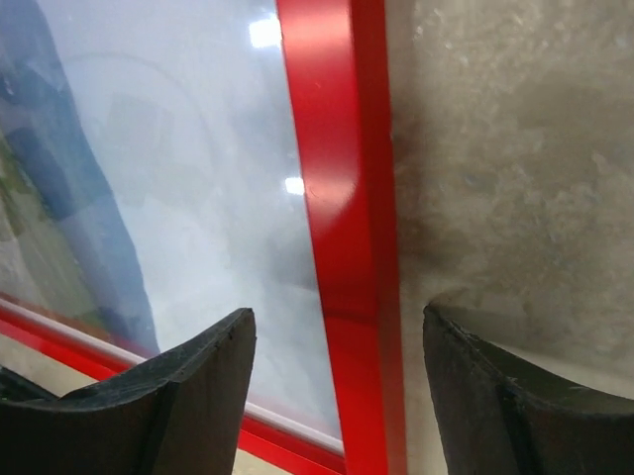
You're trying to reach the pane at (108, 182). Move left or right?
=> Left, as far as I can tell.
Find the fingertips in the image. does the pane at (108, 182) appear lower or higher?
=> In the image, the pane at (108, 182) appears higher than the fingertips.
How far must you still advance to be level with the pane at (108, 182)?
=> 77 millimetres in the pointing direction.
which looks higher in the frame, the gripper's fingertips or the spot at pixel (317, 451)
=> In the frame, the gripper's fingertips appear higher than the spot at pixel (317, 451).
